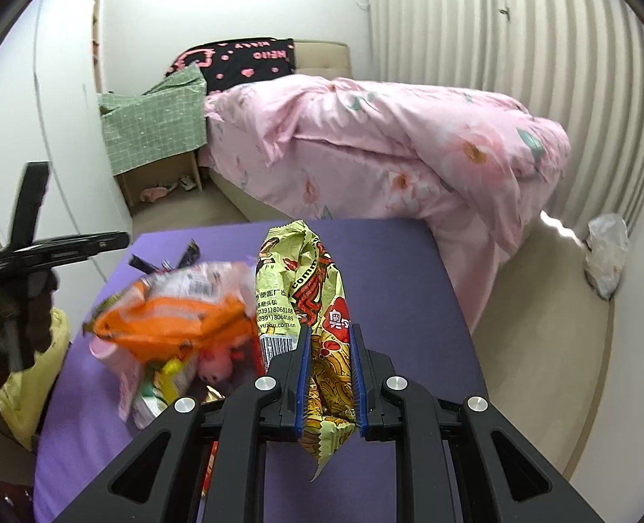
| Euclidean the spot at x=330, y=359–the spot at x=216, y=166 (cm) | 162.0 |
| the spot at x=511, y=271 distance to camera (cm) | 104.6 |
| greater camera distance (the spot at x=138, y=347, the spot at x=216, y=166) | spot at x=216, y=166 |
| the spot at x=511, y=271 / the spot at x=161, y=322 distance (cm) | 135.9 |
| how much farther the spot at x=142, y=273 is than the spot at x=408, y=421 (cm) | 29.8 |
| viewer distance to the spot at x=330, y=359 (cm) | 11.5 |
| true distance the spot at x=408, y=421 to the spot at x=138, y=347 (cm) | 20.1 |
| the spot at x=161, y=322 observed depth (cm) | 18.3 |
